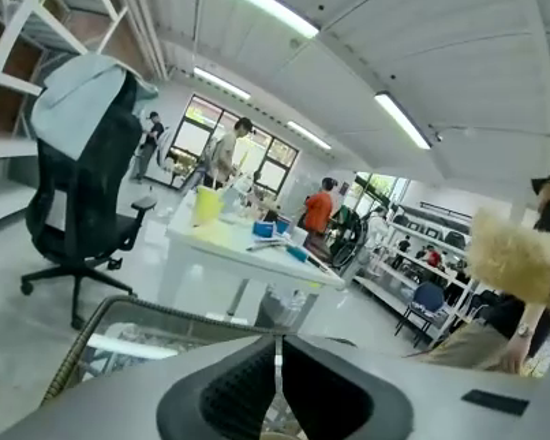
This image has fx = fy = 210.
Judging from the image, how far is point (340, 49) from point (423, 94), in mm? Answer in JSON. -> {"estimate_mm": 1163}
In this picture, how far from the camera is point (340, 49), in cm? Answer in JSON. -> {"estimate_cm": 195.4}
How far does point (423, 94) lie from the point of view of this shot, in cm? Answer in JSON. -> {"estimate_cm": 204.0}
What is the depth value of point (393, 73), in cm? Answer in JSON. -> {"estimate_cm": 200.0}
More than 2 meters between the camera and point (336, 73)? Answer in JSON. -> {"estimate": true}
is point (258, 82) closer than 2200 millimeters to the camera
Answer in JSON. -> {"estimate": false}
